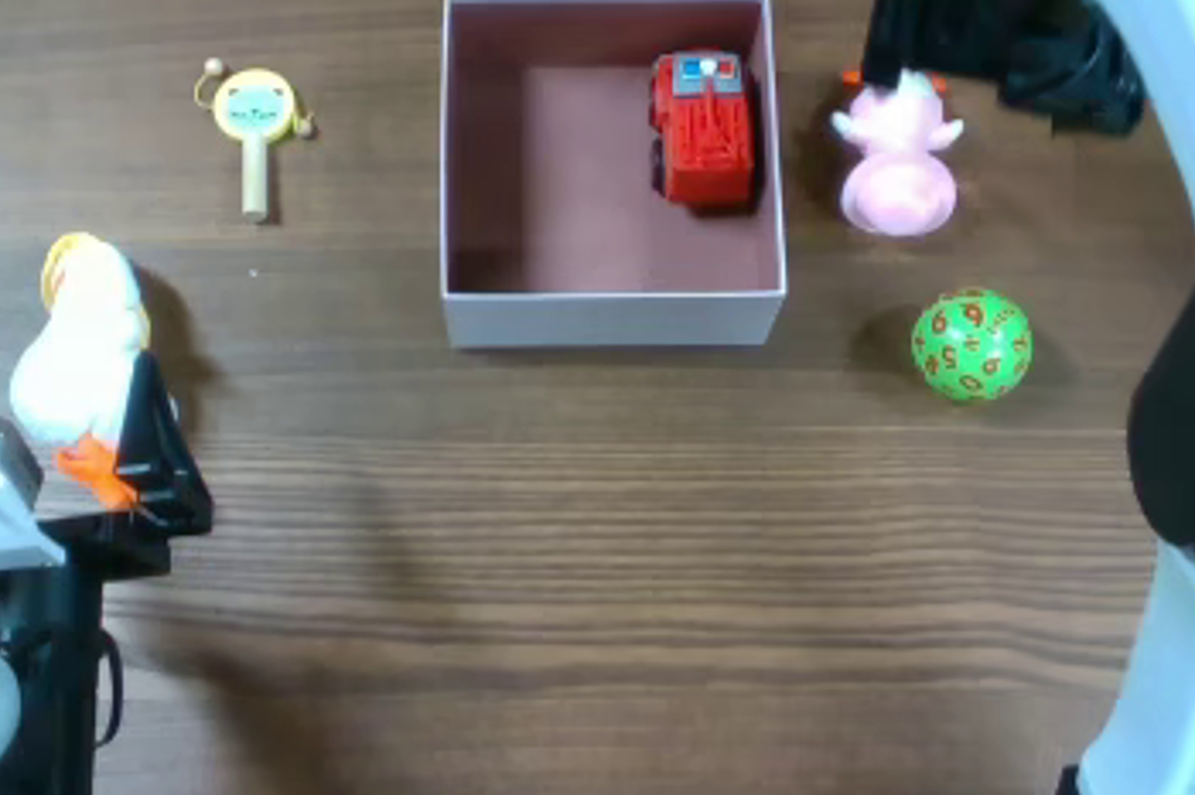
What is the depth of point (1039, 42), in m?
0.738
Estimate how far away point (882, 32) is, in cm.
80.5
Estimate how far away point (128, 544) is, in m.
0.689
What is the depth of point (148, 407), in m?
0.716
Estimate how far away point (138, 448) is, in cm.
69.4
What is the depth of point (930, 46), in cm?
78.0
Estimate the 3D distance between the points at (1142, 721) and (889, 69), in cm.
34.5
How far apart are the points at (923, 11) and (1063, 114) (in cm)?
8.8
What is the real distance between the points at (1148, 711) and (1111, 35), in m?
0.338
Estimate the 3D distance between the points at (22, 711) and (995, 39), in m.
0.531
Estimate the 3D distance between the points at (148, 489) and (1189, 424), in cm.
43.6
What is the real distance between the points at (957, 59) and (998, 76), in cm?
2.2
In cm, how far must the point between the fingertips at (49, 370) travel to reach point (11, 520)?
8.8
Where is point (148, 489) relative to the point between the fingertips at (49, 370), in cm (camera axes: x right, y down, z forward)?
6.0, 5.3, -4.8
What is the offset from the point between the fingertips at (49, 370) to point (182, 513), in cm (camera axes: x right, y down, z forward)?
7.2, 6.5, -3.3
